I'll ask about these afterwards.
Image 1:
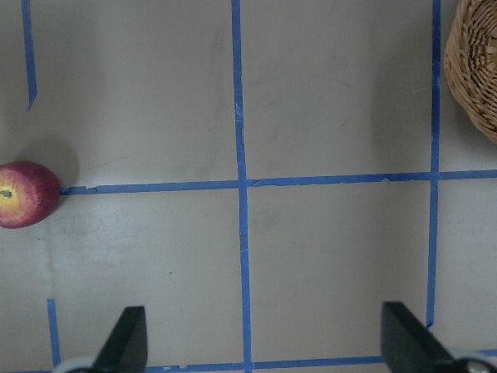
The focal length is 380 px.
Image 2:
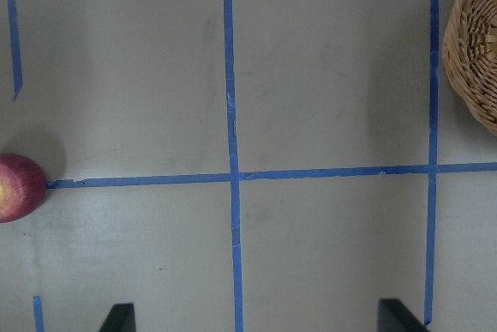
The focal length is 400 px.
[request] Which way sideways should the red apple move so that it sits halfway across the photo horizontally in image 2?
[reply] Right.
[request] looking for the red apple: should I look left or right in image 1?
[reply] Left.
